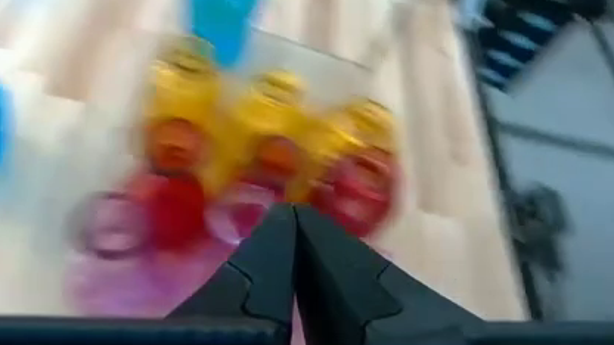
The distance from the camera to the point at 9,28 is 461 mm.
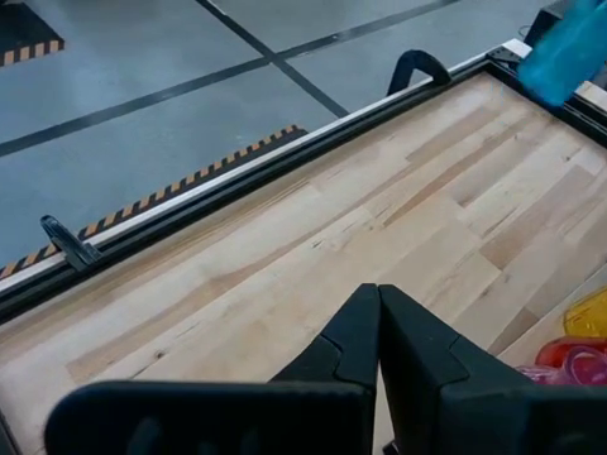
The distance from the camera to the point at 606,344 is 284 mm.
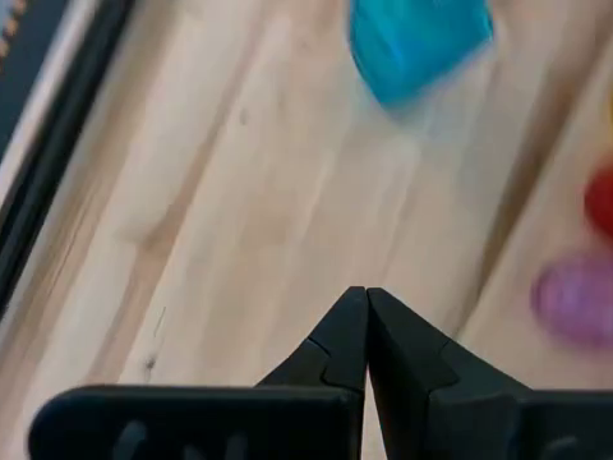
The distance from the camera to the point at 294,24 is 328 mm.
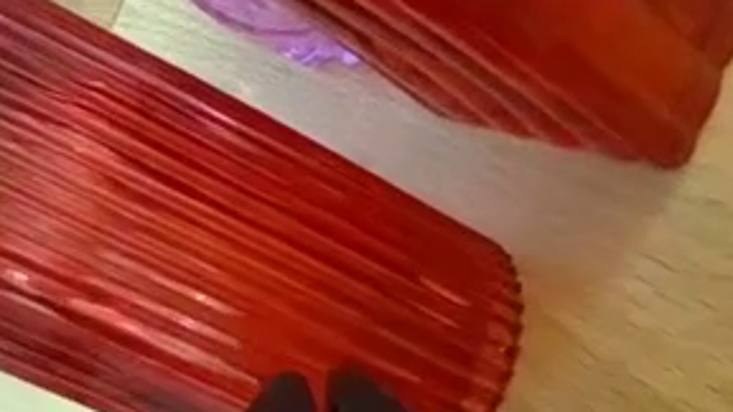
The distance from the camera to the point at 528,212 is 185 mm.
